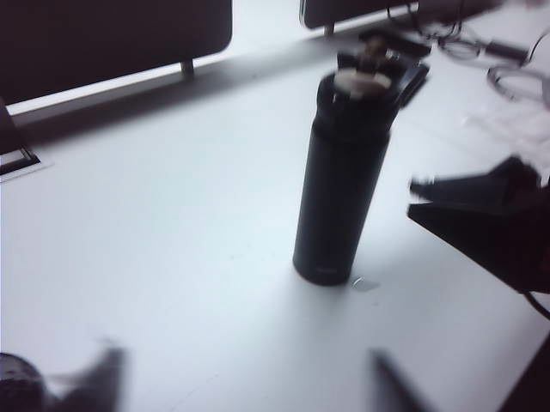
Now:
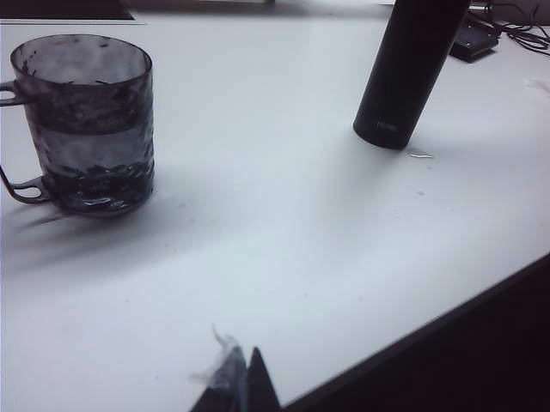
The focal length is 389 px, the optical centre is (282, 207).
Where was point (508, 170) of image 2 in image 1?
[456, 275]
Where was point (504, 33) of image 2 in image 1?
[434, 45]
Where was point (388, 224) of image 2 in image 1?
out of view
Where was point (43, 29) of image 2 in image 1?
out of view
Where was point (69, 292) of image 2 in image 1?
out of view
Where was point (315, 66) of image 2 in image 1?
[245, 170]
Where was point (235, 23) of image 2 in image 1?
[154, 125]
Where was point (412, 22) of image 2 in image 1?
[327, 190]
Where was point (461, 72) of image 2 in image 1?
[396, 127]
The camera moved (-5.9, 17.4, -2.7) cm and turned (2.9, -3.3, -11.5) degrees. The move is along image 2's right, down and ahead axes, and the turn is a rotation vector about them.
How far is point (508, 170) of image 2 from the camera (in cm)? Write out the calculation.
Same point in image 1: (456, 275)
Lens distortion: small
With the camera's turn undone = (456, 275) rotated by (-2.9, 3.3, 11.5) degrees = (466, 335)
Parallax in y = 335 - 170 = 165 px
Pixels from centre = 335 - 207 = 128 px
Depth = (focal length * move down - pixels from centre * move ahead) / parallax = (389 * 17.4 - 128 * (-2.7)) / 165 = (6768.6 - (-345.6)) / 165 = 7114.2 / 165 = 43.1 cm
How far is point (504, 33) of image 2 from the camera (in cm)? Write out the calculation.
Same point in image 1: (434, 45)
Lens distortion: small
With the camera's turn undone = (434, 45) rotated by (-2.9, 3.3, 11.5) degrees = (485, 99)
Parallax in y = 99 - 33 = 66 px
Pixels from centre = 99 - 207 = -108 px
Depth = (focal length * move down - pixels from centre * move ahead) / parallax = (389 * 17.4 - (-108) * (-2.7)) / 66 = (6768.6 - 291.6) / 66 = 6477 / 66 = 98.1 cm
